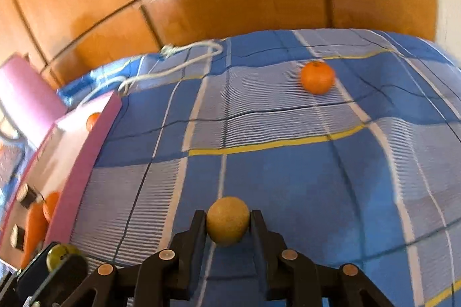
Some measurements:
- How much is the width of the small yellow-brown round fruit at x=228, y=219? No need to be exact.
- About 24 mm.
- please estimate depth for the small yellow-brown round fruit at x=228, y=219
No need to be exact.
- About 107 mm.
